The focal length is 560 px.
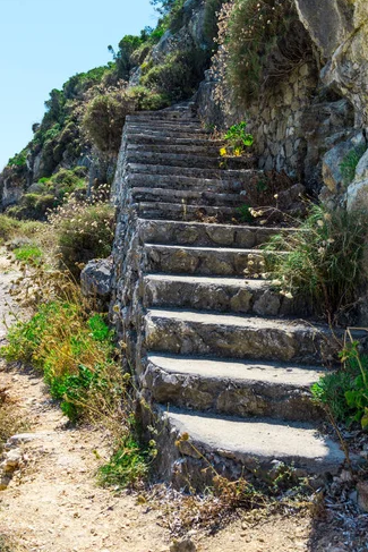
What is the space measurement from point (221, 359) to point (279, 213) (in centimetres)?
231

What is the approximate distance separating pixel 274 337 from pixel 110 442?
50.0 inches

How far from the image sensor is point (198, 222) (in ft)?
16.7

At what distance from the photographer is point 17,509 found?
293cm

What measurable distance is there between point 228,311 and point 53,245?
4.76 m

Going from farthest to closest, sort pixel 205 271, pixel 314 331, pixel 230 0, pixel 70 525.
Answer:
1. pixel 230 0
2. pixel 205 271
3. pixel 314 331
4. pixel 70 525

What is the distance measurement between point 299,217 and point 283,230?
583 millimetres

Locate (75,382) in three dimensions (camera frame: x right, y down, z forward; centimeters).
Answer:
(-82, 80, 425)

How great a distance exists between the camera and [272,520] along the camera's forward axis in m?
2.46

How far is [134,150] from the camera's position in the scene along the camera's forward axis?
7.30 metres

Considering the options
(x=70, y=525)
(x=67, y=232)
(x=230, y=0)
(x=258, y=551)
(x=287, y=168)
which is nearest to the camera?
(x=258, y=551)

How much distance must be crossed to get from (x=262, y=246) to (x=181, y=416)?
6.71 ft

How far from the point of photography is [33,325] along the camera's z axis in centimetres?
610

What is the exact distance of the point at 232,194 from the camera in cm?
610

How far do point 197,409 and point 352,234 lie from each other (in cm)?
152

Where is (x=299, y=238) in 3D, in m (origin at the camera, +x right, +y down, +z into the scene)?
(0.83, -0.27, 3.98)

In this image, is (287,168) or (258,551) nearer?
(258,551)

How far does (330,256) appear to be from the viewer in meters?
3.71

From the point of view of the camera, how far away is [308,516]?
242 cm

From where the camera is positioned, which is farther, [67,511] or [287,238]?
[287,238]

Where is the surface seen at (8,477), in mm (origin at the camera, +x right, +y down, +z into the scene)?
(-1083, 1243, 3518)

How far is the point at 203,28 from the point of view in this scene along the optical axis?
11.4 meters
